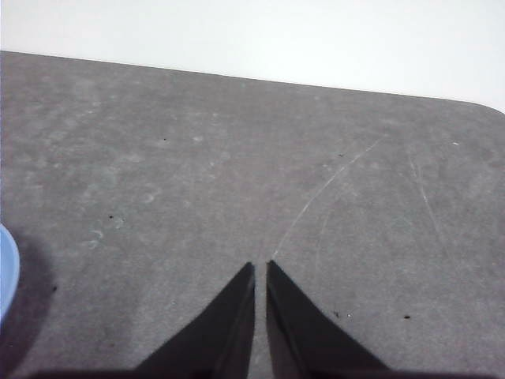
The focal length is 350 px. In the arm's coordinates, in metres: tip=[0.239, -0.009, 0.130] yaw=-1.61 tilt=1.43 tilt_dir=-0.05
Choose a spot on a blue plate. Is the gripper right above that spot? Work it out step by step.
Blue plate: pixel (7, 268)
Spot straight below the gripper: below the picture
Offset right in the picture ≈ -0.159 m
Offset up in the picture ≈ 0.085 m
Picture right, in the arm's axes = (cos(yaw), sin(yaw)) = (cos(-1.61), sin(-1.61)) = (-0.039, -0.999)
Picture up, in the arm's axes = (-sin(yaw), cos(yaw)) = (0.999, -0.039)
Move = offset right × picture right + offset up × picture up = -0.159 × (-0.039, -0.999) + 0.085 × (0.999, -0.039) = (0.091, 0.156) m
New position = tip + move = (0.239, -0.009) + (0.091, 0.156) = (0.330, 0.147) m
Length of the move = √(0.091² + 0.156²) = 0.181 m
Lined up (within 0.02 m)? 0.181 ≥ 0.02, so no
